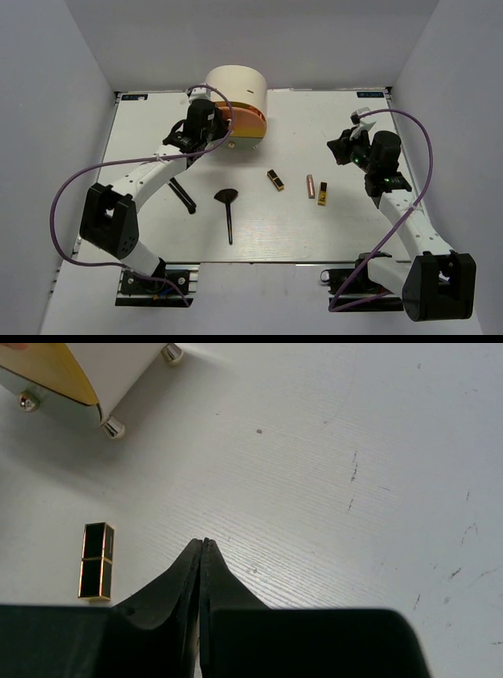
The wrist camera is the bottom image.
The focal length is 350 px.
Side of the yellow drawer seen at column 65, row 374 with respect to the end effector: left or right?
Left.
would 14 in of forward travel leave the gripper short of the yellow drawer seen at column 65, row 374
No.
